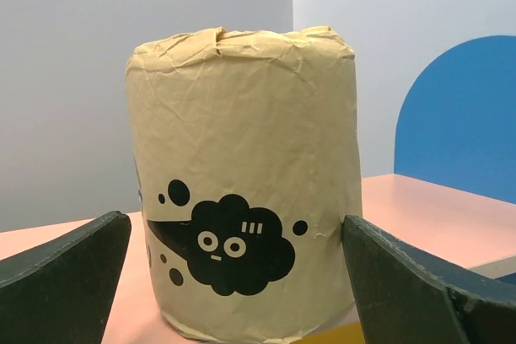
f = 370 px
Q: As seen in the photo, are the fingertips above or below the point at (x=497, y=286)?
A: above
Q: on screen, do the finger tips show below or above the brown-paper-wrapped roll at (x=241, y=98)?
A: below
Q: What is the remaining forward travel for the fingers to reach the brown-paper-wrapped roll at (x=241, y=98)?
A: approximately 1 centimetre
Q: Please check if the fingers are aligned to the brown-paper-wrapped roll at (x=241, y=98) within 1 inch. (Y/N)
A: N
